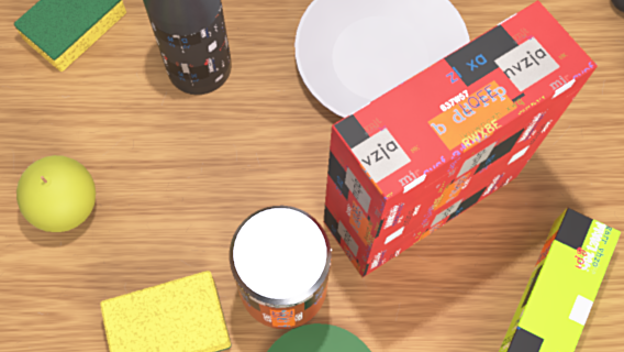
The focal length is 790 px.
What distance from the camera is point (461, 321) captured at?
662 mm

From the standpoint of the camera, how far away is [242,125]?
72.1 centimetres

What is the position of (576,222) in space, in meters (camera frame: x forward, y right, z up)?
(0.654, 0.215, -0.038)

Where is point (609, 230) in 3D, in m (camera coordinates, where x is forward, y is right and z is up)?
(0.652, 0.240, -0.044)

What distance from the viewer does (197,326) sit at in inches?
24.46

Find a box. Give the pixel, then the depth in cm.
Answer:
(448, 135), 49.4 cm

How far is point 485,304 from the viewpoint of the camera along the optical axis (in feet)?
2.189

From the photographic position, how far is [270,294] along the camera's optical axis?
0.556m

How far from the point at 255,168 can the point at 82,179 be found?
15.2 centimetres

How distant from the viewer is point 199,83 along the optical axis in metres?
0.709

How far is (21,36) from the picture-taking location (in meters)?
0.744

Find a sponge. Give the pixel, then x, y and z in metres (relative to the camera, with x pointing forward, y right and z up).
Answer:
(70,18), at (0.726, -0.226, 0.148)

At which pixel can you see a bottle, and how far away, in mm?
(186,15), 609 mm

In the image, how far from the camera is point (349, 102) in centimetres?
71.8

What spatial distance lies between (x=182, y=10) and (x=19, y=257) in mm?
261

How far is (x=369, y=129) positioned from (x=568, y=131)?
0.987 ft
